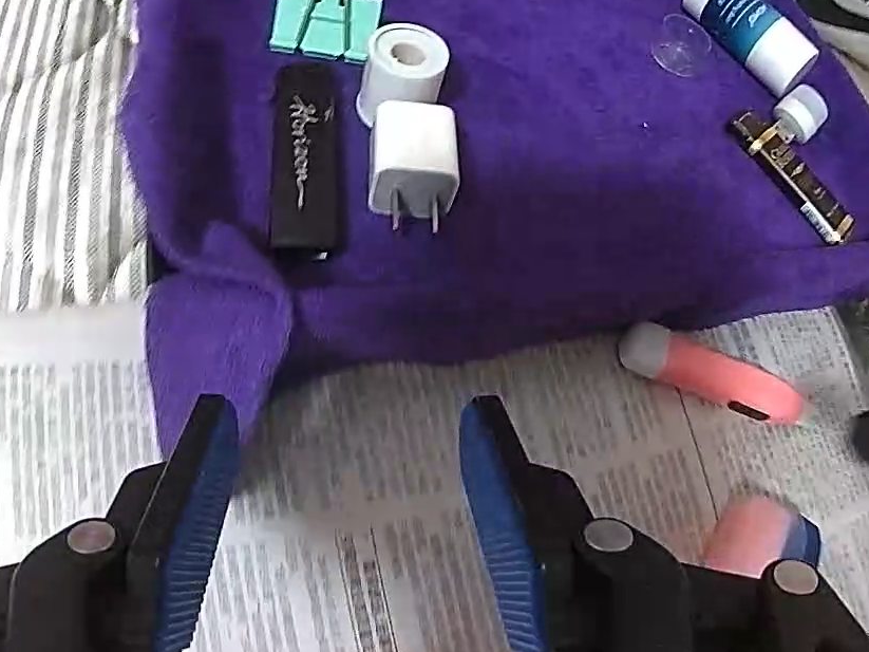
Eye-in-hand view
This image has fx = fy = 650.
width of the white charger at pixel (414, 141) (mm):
27
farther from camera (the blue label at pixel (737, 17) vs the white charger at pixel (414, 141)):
blue label
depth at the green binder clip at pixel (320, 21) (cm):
25
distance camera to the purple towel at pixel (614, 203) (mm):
231
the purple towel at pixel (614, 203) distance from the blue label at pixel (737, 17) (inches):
6
